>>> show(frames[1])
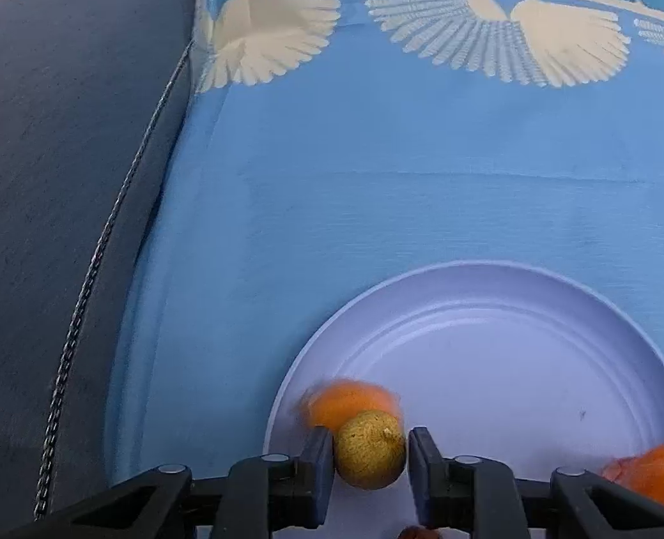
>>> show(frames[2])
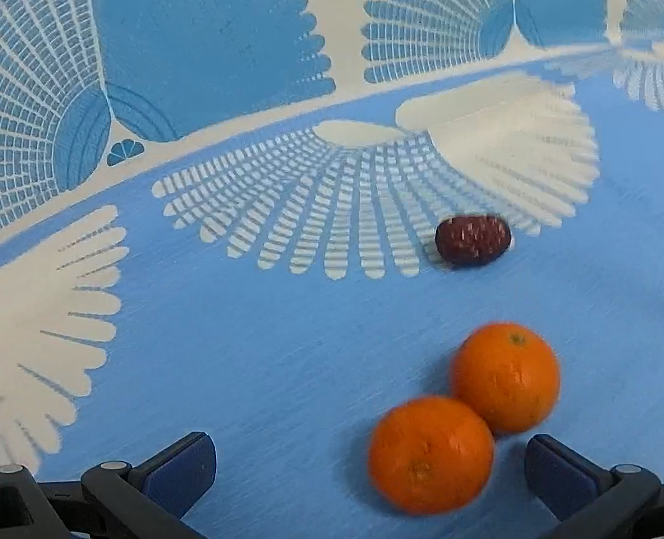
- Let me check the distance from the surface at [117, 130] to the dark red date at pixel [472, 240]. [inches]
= 7.9
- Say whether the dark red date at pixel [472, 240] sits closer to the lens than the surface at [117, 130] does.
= Yes
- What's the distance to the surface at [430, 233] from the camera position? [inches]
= 8.5
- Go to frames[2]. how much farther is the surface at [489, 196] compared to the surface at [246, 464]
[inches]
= 2.9
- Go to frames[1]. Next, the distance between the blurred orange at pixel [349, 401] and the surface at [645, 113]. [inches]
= 14.1
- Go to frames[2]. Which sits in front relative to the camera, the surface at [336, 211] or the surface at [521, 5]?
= surface at [336, 211]
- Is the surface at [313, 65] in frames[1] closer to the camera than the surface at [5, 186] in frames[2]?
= No
